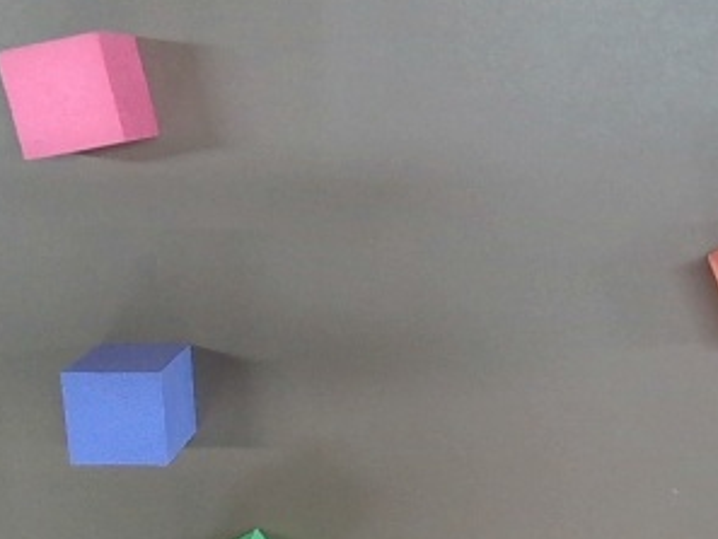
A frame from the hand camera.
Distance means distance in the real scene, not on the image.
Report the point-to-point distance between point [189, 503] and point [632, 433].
0.30 m
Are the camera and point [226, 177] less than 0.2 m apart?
No
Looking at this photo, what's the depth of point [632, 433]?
0.59 m
